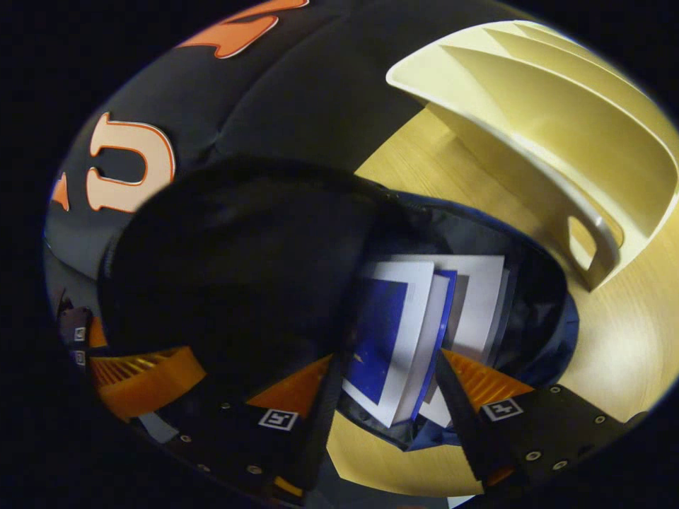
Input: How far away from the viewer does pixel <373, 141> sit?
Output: 15.8 in, roughly.
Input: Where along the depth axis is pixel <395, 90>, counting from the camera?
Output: Approximately 11.5 in.
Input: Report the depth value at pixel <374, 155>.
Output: 17.0 in.
